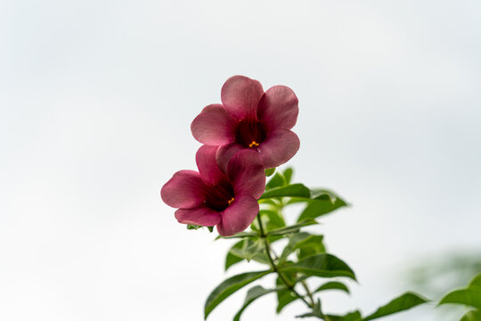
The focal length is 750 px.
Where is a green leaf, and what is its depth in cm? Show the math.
Pixel: (322, 267)
Endpoints: (281, 267), (353, 271)
Apparent span = √((353 − 281)² + (271 − 267)²) = 72 px
Actual span ≈ 5.0 cm
Distance = focal length × actual span / apparent span = 750 × 5.0 / 72 = 52.1 cm
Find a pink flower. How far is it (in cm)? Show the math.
Pixel: (250, 122)
Endpoints: (193, 120), (295, 123)
Apparent span = √((295 − 193)² + (123 − 120)²) = 102 px
Actual span ≈ 6.5 cm
Distance = focal length × actual span / apparent span = 750 × 6.5 / 102 = 47.8 cm
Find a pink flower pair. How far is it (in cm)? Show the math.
Pixel: (235, 156)
Endpoints: (196, 224), (274, 86)
Apparent span = √((274 − 196)² + (224 − 86)²) = 159 px
Actual span ≈ 10.0 cm
Distance = focal length × actual span / apparent span = 750 × 10.0 / 159 = 47.2 cm
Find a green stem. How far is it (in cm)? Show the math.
Pixel: (275, 267)
Endpoints: (257, 214), (310, 308)
Apparent span = √((310 − 257)² + (308 − 214)²) = 108 px
Actual span ≈ 7.7 cm
Distance = focal length × actual span / apparent span = 750 × 7.7 / 108 = 53.5 cm
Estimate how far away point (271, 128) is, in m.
0.48
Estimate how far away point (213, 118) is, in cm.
47.5
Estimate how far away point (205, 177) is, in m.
0.47
